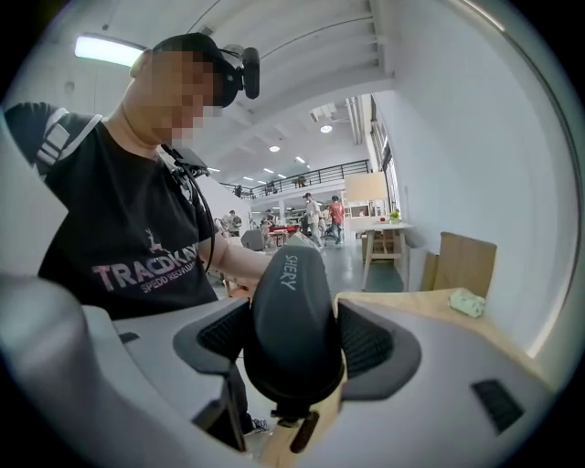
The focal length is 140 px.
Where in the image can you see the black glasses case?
(288, 274)

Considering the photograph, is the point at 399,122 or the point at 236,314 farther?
the point at 399,122

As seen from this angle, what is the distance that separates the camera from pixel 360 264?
233.0 centimetres

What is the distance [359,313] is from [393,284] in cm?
188.2

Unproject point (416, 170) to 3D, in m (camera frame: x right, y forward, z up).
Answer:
(1.381, 1.166, 0.692)

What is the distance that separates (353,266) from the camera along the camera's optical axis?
7.566 feet

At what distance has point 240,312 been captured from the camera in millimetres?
90

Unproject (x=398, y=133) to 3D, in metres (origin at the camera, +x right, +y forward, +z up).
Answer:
(1.454, 1.397, 1.369)

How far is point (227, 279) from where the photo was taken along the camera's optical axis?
188.4 centimetres

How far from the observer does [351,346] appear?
74mm

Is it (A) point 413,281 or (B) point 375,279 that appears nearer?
(A) point 413,281

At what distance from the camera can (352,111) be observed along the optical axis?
10.683 feet

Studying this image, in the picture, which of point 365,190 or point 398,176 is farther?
point 365,190

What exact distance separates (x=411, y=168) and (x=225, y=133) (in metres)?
2.727

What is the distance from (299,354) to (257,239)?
7.631 feet

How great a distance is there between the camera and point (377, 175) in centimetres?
265.4

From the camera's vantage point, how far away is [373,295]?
2.134ft

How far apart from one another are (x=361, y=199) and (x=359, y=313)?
3.314m
